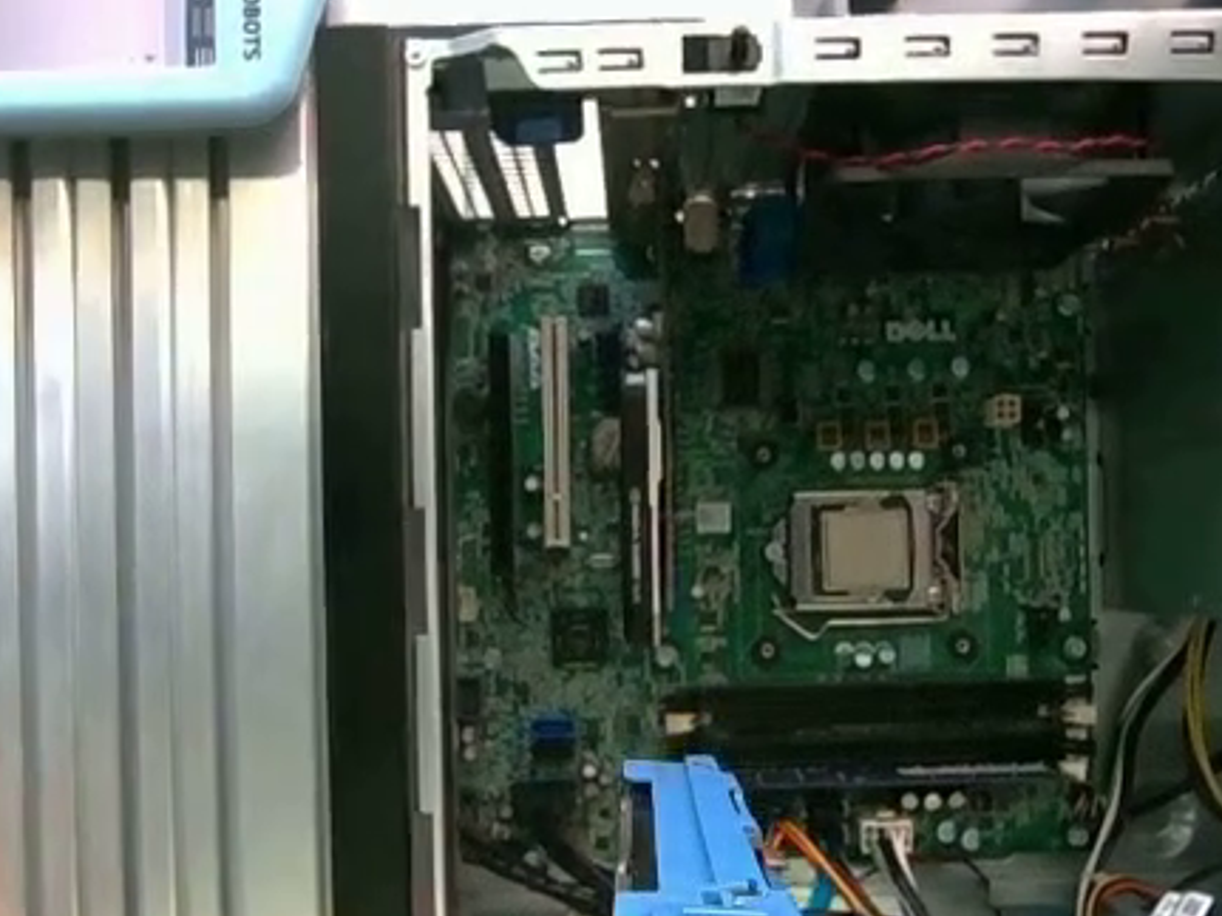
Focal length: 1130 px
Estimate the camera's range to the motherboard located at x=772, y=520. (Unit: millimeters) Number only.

429

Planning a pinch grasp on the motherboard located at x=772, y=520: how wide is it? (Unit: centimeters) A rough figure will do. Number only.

24

